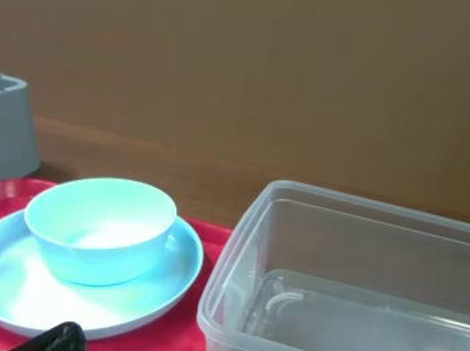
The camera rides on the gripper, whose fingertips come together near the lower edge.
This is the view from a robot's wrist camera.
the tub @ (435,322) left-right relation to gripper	right
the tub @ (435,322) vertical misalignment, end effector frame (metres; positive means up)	-0.192
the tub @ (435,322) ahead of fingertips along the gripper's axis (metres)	0.222
